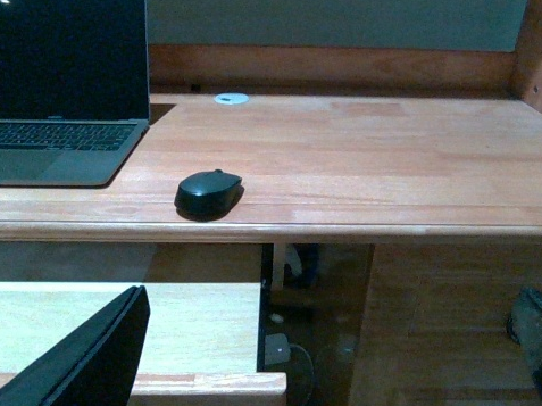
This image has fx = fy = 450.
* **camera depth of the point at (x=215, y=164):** 598 mm
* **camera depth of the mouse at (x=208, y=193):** 464 mm
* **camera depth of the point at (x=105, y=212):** 491 mm
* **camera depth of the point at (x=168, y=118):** 738 mm
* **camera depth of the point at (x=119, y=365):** 87 mm
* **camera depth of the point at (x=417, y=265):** 500 mm
